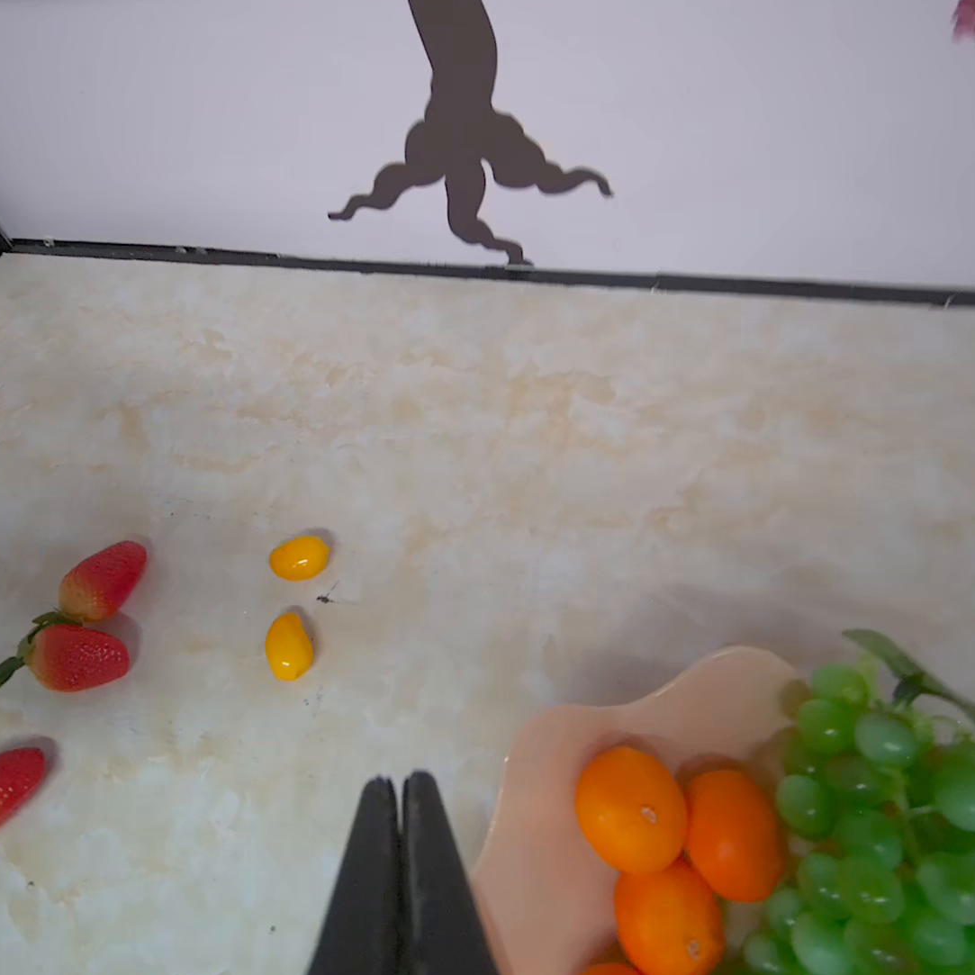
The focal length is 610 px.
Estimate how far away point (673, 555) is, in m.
0.366
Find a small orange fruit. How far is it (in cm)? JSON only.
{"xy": [631, 810], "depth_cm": 24.3}
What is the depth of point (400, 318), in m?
0.534
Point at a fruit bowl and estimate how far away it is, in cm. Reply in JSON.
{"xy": [708, 720], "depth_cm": 26.7}
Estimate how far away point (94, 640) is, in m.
0.373
